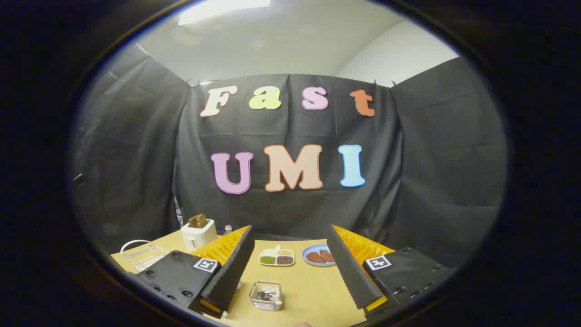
[request] The surface at (396, 156) — depth?
(A) 85.5cm
(B) 40.5cm
(C) 19.2cm
[reply] (A) 85.5cm
[request] Estimate the distance between the camera and the surface at (203, 128).
(A) 90.8cm
(B) 185.6cm
(C) 379.4cm
(D) 775.8cm
[reply] (A) 90.8cm
[request] Camera-to-surface at (239, 174) range?
(A) 40.5cm
(B) 18.4cm
(C) 88.8cm
(D) 194.9cm
[reply] (C) 88.8cm
